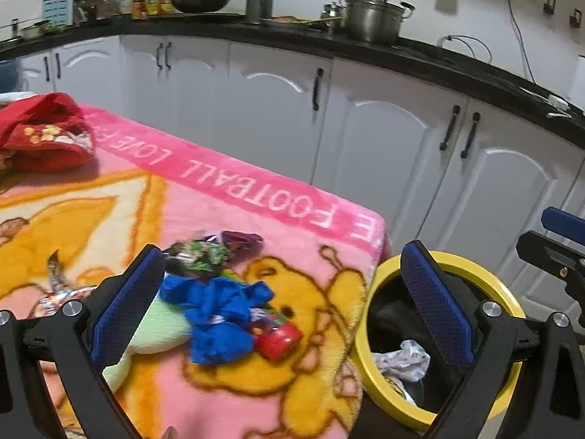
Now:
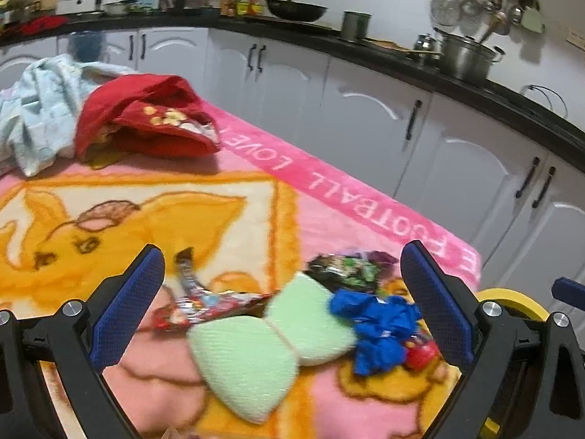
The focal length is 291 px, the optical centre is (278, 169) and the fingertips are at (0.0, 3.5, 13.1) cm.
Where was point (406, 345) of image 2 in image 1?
[253, 332]
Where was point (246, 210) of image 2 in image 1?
[115, 208]
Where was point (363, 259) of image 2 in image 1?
[214, 241]
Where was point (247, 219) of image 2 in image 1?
[115, 216]
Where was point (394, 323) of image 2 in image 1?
[227, 308]
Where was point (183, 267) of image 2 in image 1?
[50, 268]
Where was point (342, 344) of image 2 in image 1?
[172, 331]
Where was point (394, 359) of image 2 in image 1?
[233, 347]
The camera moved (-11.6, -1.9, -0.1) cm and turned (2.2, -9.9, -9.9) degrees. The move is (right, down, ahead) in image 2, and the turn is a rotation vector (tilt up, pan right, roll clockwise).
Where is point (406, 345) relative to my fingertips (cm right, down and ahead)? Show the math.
Same point in image 1: (253, 332)
Lens distortion: too large to triangulate
Estimated depth ≈ 19.6 cm
Right of the camera ≈ 10.9 cm
Down from the camera ≈ 14.9 cm
From the fingertips = (right, down, depth) − fingertips = (10.9, 14.9, 19.6) − (0.0, 3.5, 13.1) = (10.9, 11.4, 6.5) cm
Would the fingertips close on that exact spot? no
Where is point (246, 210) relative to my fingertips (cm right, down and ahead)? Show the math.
Same point in image 1: (115, 208)
Lens distortion: too large to triangulate
Estimated depth ≈ 35.8 cm
Right of the camera = (x − centre x) × depth / focal length = (246 − 278) × 35.8 / 291 = -3.9 cm
Down from the camera = (y − centre y) × depth / focal length = (210 − 169) × 35.8 / 291 = 5.0 cm
From the fingertips = (right, down, depth) − fingertips = (-3.9, 5.0, 35.8) − (0.0, 3.5, 13.1) = (-3.9, 1.5, 22.7) cm
Would the fingertips close on that exact spot? no
